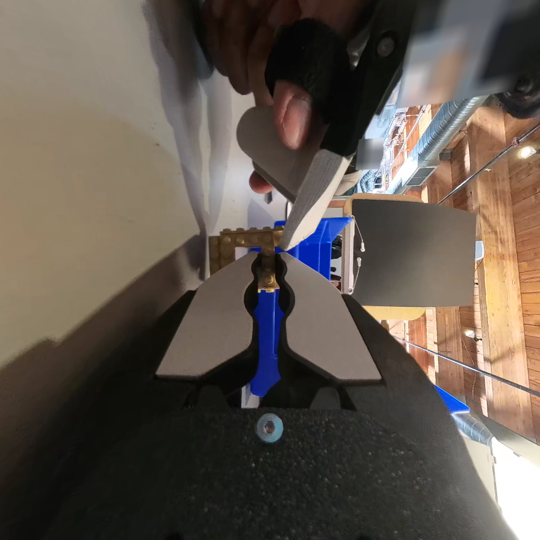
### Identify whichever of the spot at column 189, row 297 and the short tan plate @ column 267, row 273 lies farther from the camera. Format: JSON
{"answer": "short tan plate @ column 267, row 273"}

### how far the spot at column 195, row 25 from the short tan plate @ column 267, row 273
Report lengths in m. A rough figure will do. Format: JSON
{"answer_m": 0.14}

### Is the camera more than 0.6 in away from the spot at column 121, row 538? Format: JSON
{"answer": true}

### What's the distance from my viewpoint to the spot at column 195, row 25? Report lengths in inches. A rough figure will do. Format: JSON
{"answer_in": 5}

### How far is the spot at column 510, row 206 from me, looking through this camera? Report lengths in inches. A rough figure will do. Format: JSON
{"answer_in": 119}

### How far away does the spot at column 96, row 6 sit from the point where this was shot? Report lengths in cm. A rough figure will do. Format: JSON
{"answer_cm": 7}

